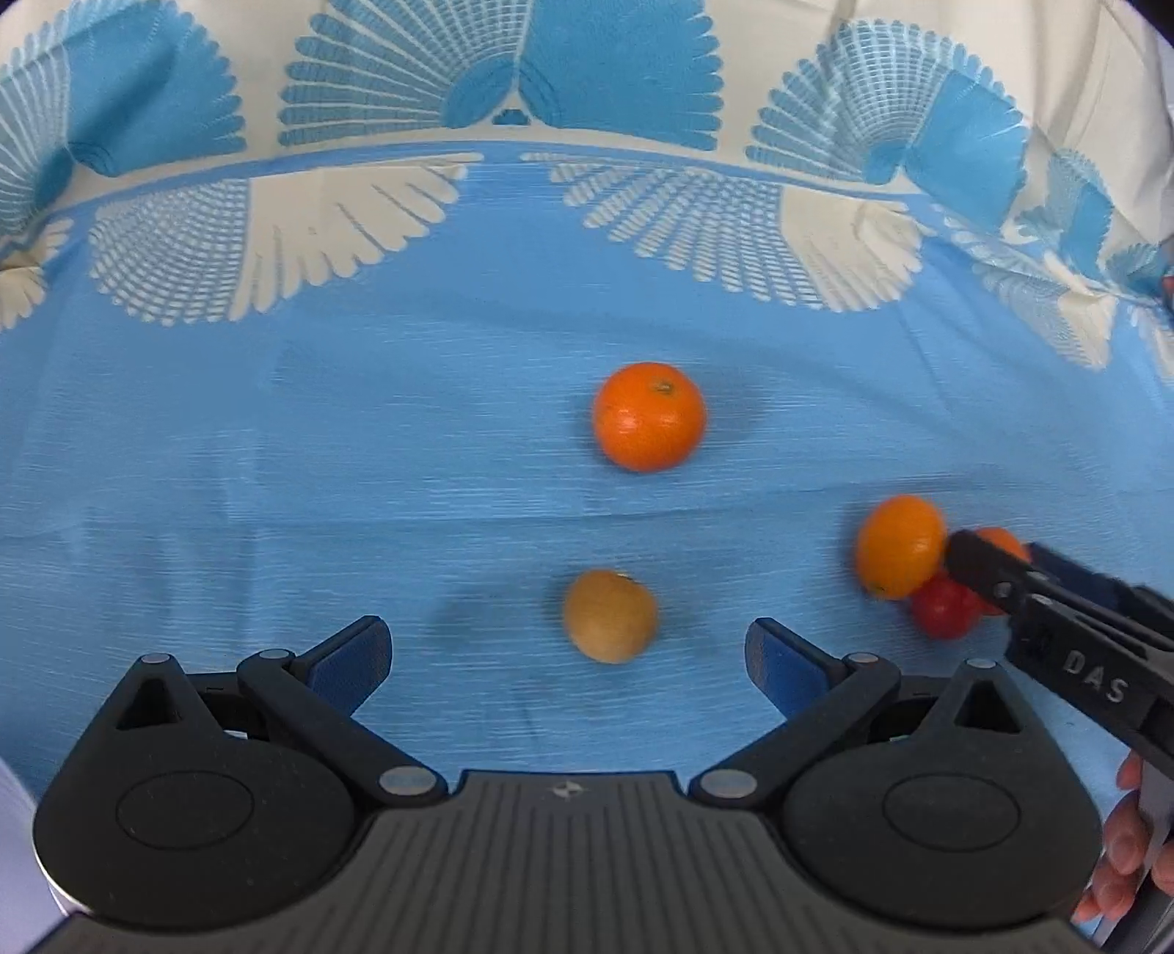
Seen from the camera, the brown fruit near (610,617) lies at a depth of 14.7 centimeters.
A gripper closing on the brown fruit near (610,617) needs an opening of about 2.7 centimeters.
